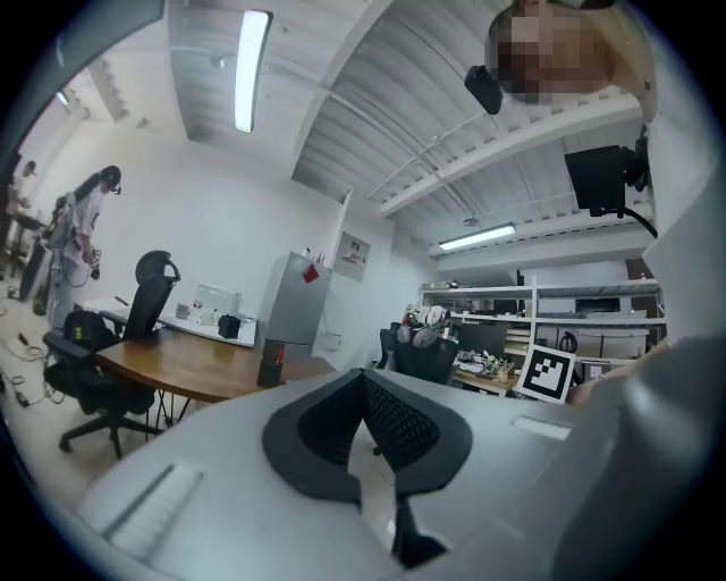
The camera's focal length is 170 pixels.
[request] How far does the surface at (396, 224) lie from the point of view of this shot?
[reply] Roughly 322.0 cm from the viewpoint.
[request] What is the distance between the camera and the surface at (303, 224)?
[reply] Its depth is about 222.5 cm.
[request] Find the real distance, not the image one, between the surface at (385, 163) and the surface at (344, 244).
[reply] My estimate is 122.0 cm.
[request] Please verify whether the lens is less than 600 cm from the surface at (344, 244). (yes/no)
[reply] yes
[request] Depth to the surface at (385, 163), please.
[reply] Maybe 193.5 cm.
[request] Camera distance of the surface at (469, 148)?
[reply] The surface at (469, 148) sits about 138.2 cm away.
